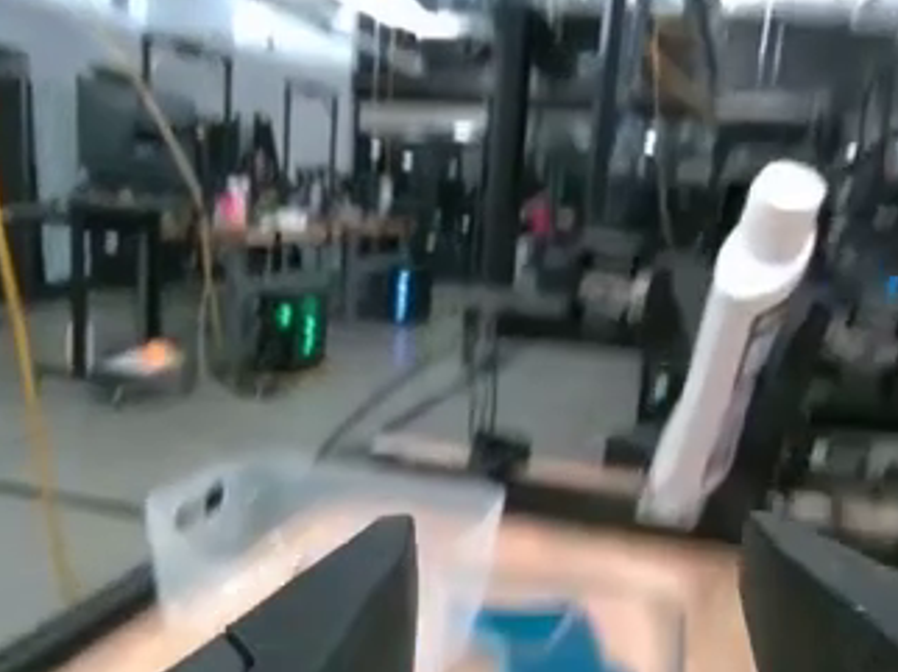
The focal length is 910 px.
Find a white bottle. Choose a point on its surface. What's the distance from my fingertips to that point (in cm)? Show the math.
Where the fingertips would meet: at (574, 543), depth ≈ 11.0 cm
White bottle: at (765, 255), depth ≈ 36.1 cm
Ahead = object depth - fingertip depth = 36.1 - 11.0 = 25.1 cm
Right of the fingertips ≈ 10.0 cm
Down from the fingertips ≈ -7.1 cm
Straight-line distance = √(ahead² + right² + down²) = √(25.1² + 10.0² + (-7.1)²) = 27.9 cm
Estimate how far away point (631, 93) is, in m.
1.186
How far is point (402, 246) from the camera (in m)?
5.425
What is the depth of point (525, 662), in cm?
52.1
